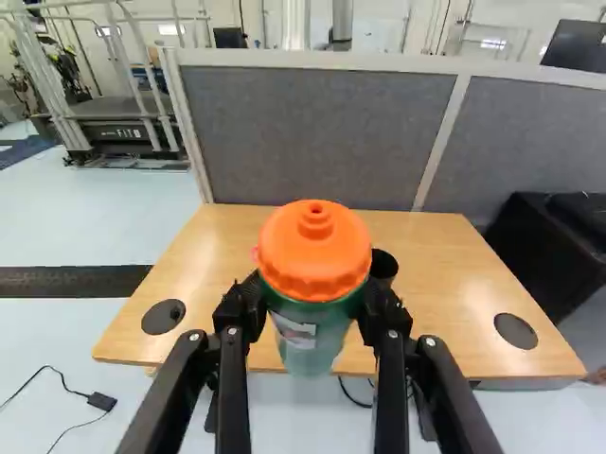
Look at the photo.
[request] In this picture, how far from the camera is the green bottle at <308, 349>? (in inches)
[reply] 6.8 in.
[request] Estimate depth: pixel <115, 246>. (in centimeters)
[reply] 171.0 cm.
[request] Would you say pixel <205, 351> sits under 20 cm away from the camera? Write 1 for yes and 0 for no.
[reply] 1
